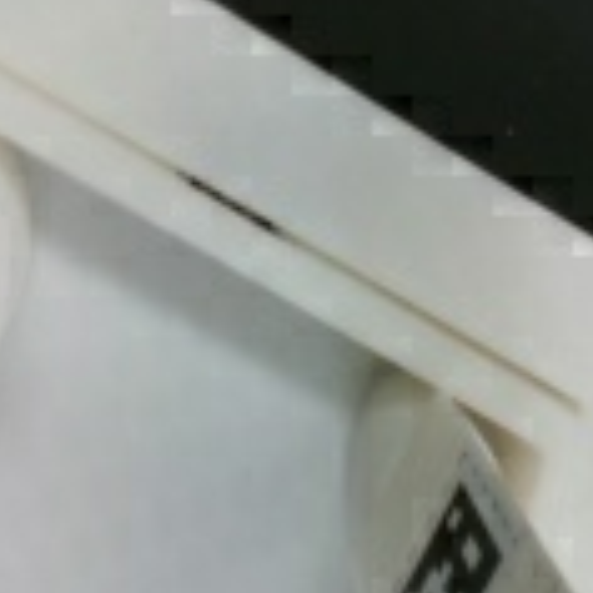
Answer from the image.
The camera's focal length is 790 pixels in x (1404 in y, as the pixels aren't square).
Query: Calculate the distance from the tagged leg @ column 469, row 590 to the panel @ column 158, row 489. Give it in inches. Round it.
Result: 3 inches
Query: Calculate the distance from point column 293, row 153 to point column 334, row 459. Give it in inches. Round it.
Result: 2 inches
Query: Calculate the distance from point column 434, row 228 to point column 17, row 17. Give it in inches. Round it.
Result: 3 inches
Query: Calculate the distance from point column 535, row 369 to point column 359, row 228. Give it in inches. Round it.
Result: 2 inches
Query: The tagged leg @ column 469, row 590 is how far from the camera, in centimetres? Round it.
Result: 14 centimetres
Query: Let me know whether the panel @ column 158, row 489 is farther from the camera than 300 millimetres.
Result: no
